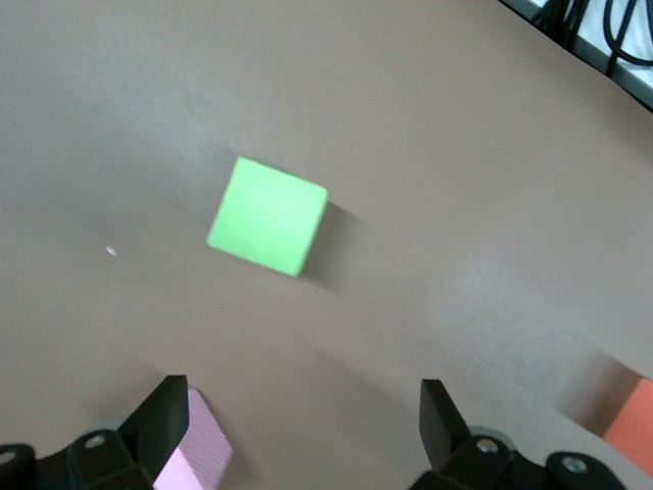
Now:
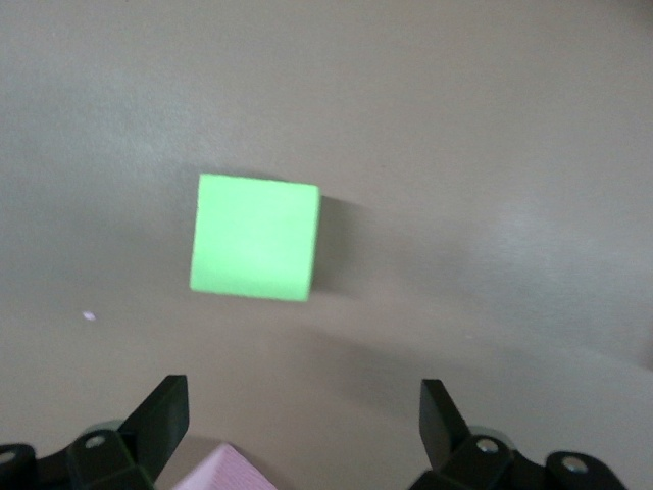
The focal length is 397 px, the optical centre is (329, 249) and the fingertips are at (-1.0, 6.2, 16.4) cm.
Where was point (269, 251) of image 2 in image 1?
[277, 229]
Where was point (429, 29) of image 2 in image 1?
[441, 87]
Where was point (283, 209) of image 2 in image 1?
[295, 199]
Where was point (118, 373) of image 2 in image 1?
[123, 305]
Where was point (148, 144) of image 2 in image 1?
[199, 124]
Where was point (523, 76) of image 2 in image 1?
[511, 145]
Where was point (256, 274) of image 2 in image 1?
[262, 244]
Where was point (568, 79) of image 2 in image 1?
[547, 158]
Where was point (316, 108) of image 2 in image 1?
[340, 128]
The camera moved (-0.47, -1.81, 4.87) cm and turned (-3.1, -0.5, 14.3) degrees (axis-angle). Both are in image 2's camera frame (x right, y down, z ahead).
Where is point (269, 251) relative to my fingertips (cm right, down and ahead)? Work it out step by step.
Same point in image 1: (277, 229)
Lens distortion: small
With the camera's turn undone = (277, 229) rotated by (3.1, 0.5, -14.3) degrees = (274, 221)
Shift in y = 221 − 251 = -30 px
Pixels from centre = 221 − 249 = -28 px
Depth = (focal length × move down − pixels from centre × move ahead) / shift = (397 × (-1.81) − (-28) × 4.87) / (-30) = (-718.57 − (-136.36)) / (-30) = -582.21 / (-30) = 19.4 cm
Right of the camera = (x − centre x) × depth / focal length = (269 − 329) × 19.4 / 397 = -2.9 cm
Down from the camera = (y − centre y) × depth / focal length = (251 − 249) × 19.4 / 397 = 0.1 cm
Offset = (right, down, depth) − fingertips = (-2.9, 0.1, 19.4) − (-1.0, 6.2, 16.4) = (-1.9, -6.1, 3.0) cm
Between the fingers? no
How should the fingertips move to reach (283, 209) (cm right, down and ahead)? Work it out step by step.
Same point in image 1: (295, 199)
Lens distortion: small
With the camera's turn undone = (295, 199) rotated by (3.1, 0.5, -14.3) degrees = (284, 187)
Shift in y = 187 − 209 = -22 px
Pixels from centre = 187 − 249 = -62 px
Depth = (focal length × move down − pixels from centre × move ahead) / shift = (397 × (-1.81) − (-62) × 4.87) / (-22) = (-718.57 − (-301.94)) / (-22) = -416.63 / (-22) = 18.9 cm
Right of the camera = (x − centre x) × depth / focal length = (283 − 329) × 18.9 / 397 = -2.2 cm
Down from the camera = (y − centre y) × depth / focal length = (209 − 249) × 18.9 / 397 = -1.9 cm
Offset = (right, down, depth) − fingertips = (-2.2, -1.9, 18.9) − (-1.0, 6.2, 16.4) = (-1.2, -8.1, 2.5) cm
Between the fingers? no
